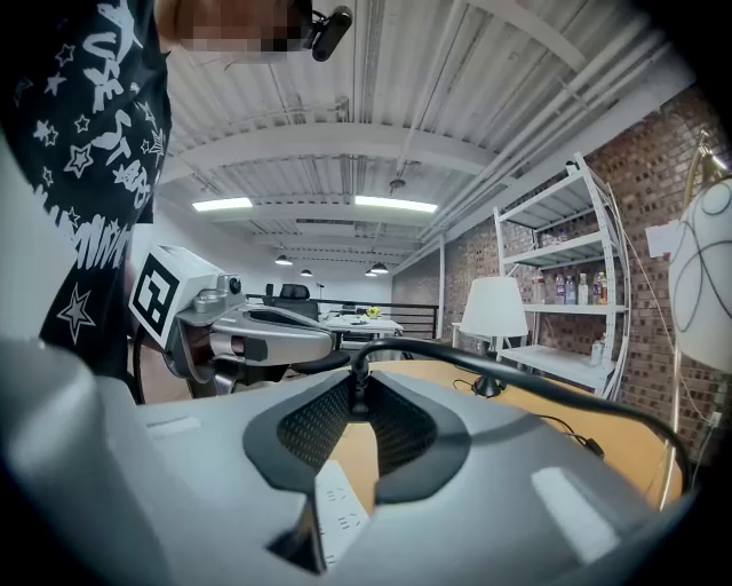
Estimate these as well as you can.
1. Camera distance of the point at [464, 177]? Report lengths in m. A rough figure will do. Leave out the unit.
2.0
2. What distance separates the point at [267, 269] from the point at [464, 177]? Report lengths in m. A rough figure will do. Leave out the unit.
5.4
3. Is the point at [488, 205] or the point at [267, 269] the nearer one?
point at [488, 205]
